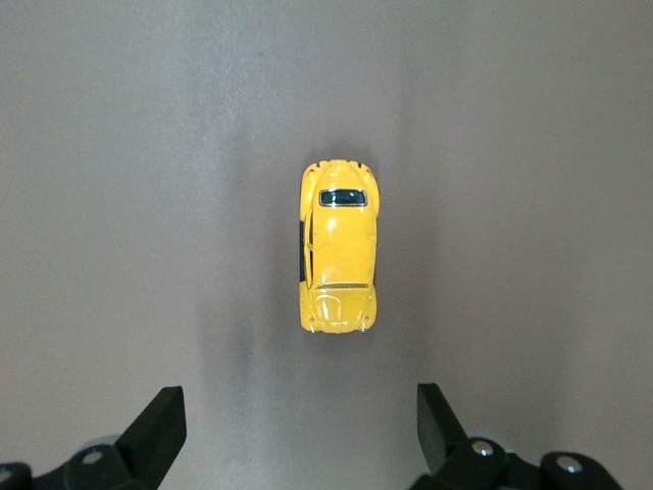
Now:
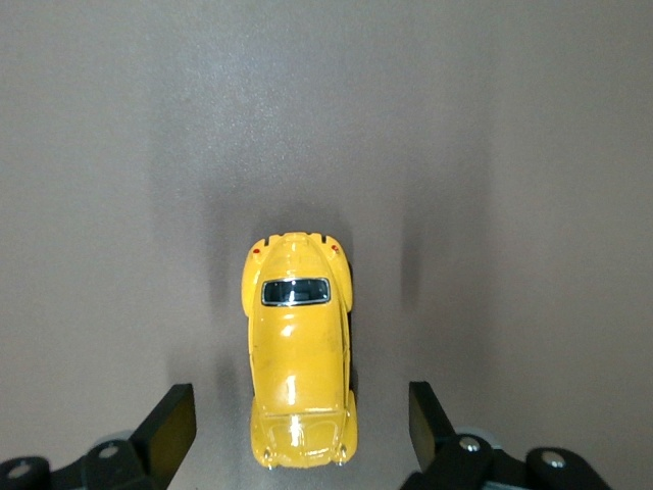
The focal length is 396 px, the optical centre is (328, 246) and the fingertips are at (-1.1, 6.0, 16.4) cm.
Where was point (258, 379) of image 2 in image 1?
[312, 260]
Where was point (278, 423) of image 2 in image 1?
[322, 294]
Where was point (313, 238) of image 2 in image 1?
[352, 164]
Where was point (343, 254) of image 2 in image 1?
[373, 177]
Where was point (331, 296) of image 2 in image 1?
[367, 202]
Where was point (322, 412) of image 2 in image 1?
[355, 286]
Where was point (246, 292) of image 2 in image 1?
[304, 200]
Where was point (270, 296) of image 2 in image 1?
[325, 200]
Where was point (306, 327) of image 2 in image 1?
[349, 221]
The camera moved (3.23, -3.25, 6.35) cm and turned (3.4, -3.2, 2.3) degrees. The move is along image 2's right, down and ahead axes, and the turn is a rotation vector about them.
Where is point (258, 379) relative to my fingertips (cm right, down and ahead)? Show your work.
In image 1: (312, 260)
Lens distortion: small
Without the rotation = (312, 260) rotated by (-3.4, 3.2, -2.3) degrees = (335, 284)
Shift in y = 284 - 379 = -95 px
Pixels from centre = 284 - 246 = 38 px
Depth = (focal length × move down - pixels from centre × move ahead) / shift = (396 × (-3.25) - 38 × 6.35) / (-95) = (-1287 - 241.3) / (-95) = -1528.3 / (-95) = 16.1 cm
Right of the camera = (x - centre x) × depth / focal length = (258 - 328) × 16.1 / 396 = -2.8 cm
Down from the camera = (y - centre y) × depth / focal length = (379 - 246) × 16.1 / 396 = 5.4 cm
From the fingertips = (right, down, depth) - fingertips = (-2.8, 5.4, 16.1) - (-1.1, 6.0, 16.4) = (-1.7, -0.6, -0.3) cm
Is that point where the fingertips would close? yes
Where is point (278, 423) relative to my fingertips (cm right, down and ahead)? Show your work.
In image 1: (322, 294)
Lens distortion: small
Without the rotation = (322, 294) rotated by (-3.4, 3.2, -2.3) degrees = (347, 318)
Shift in y = 318 - 423 = -105 px
Pixels from centre = 318 - 246 = 72 px
Depth = (focal length × move down - pixels from centre × move ahead) / shift = (396 × (-3.25) - 72 × 6.35) / (-105) = (-1287 - 457.2) / (-105) = -1744.2 / (-105) = 16.6 cm
Right of the camera = (x - centre x) × depth / focal length = (278 - 328) × 16.6 / 396 = -2.1 cm
Down from the camera = (y - centre y) × depth / focal length = (423 - 246) × 16.6 / 396 = 7.4 cm
From the fingertips = (right, down, depth) - fingertips = (-2.1, 7.4, 16.6) - (-1.1, 6.0, 16.4) = (-1.0, 1.4, 0.2) cm
Is that point where the fingertips would close? maybe
